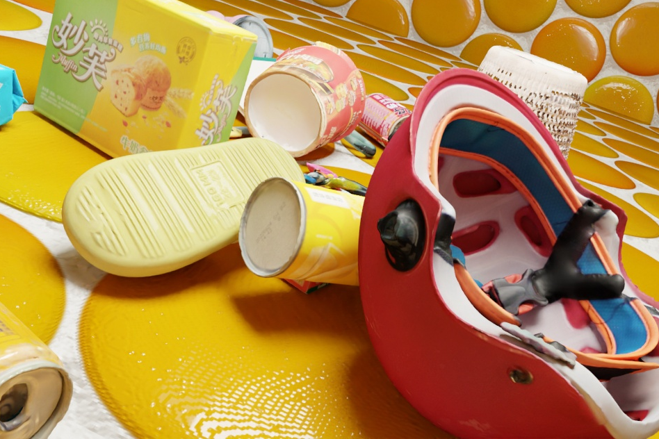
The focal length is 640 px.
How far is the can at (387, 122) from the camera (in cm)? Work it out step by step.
Endpoints: (366, 97), (400, 125)
Actual span: about 6.7 cm
Apparent span = sqrt((400 - 366)^2 + (125 - 97)^2) = 44 px
Distance = focal length * actual span / apparent span = 640 * 6.7 / 44 = 97.5 cm
